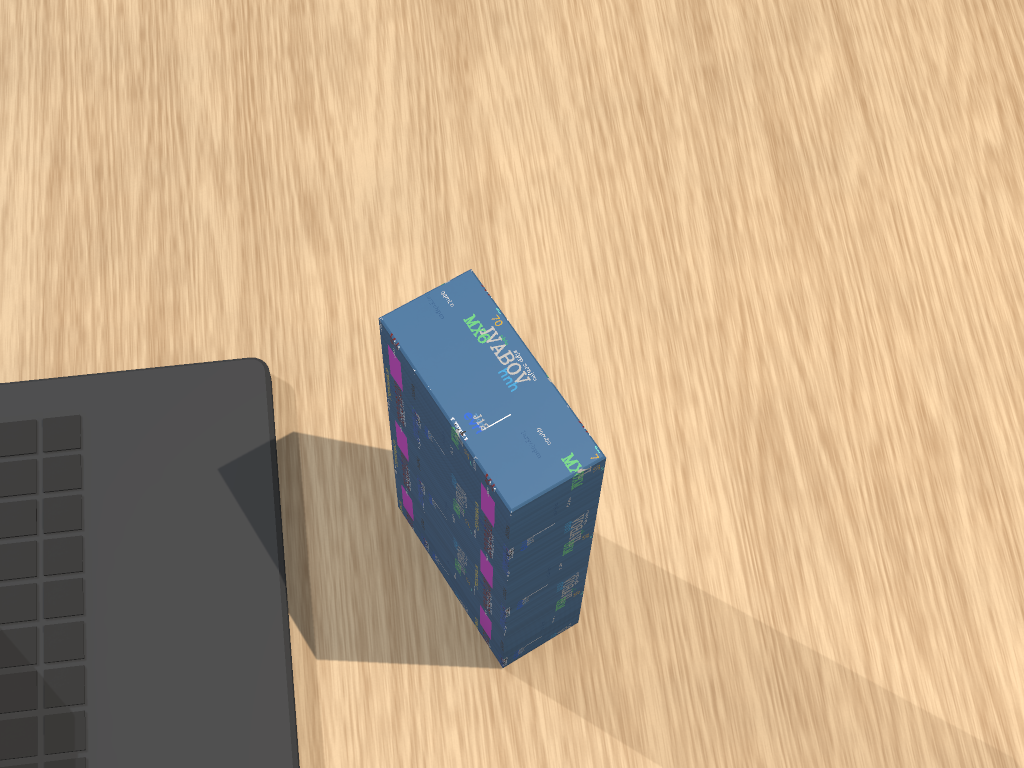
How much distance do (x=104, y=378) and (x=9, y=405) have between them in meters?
0.042

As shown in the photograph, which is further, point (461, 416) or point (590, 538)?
point (590, 538)

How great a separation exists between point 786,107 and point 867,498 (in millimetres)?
210

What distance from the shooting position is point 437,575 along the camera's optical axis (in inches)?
28.50

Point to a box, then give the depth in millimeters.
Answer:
(490, 465), 560 millimeters

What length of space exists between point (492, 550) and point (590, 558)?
12.9 centimetres

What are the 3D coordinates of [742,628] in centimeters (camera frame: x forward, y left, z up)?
(71.6, -9.7, -10.3)

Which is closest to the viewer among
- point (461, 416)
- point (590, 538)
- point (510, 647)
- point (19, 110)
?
point (461, 416)

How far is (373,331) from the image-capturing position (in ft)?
2.548

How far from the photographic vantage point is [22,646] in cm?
69.3

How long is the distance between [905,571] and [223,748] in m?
0.297

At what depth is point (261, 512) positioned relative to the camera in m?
0.722

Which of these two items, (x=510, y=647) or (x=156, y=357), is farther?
(x=156, y=357)

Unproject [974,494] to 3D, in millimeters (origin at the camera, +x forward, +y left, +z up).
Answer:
(746, -204, -49)

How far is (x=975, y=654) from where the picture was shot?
2.339 feet

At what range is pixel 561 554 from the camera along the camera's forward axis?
0.623m

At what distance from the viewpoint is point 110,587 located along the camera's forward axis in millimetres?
706

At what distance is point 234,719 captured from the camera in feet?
2.238
